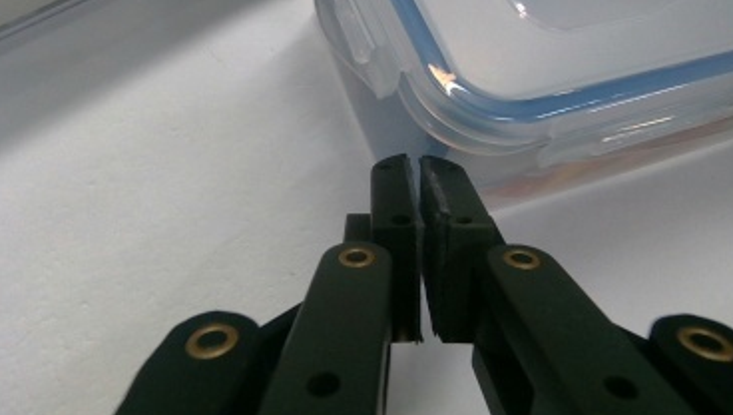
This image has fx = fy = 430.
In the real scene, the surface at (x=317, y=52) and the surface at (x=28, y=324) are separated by 12.7 centimetres, point to point.
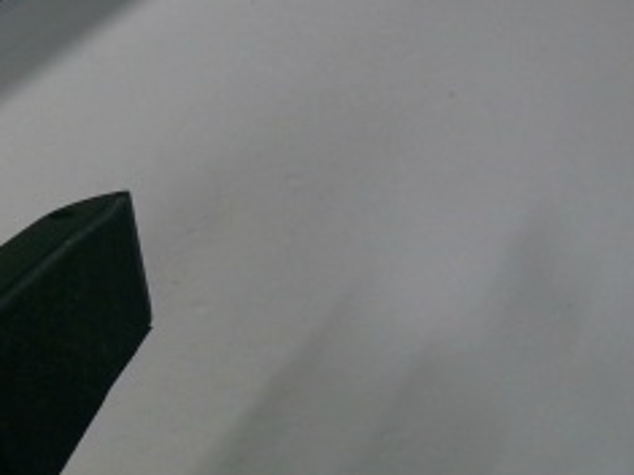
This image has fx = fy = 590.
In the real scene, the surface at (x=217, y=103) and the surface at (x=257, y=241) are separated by 5.1 centimetres, point to point.
